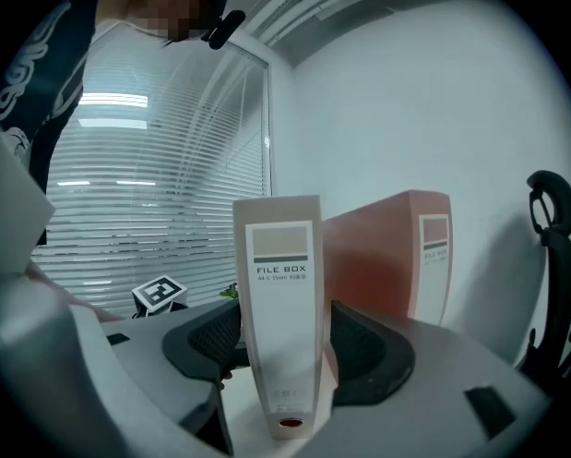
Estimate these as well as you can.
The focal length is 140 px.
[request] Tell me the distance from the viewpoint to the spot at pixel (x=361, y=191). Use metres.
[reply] 0.632 m
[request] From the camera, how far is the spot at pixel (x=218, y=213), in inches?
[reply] 20.1 in
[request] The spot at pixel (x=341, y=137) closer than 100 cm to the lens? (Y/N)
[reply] Y
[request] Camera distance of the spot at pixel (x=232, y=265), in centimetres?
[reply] 52.8 cm
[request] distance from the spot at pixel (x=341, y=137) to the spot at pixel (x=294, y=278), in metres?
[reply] 0.872 m
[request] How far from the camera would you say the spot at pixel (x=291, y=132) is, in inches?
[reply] 31.4 in
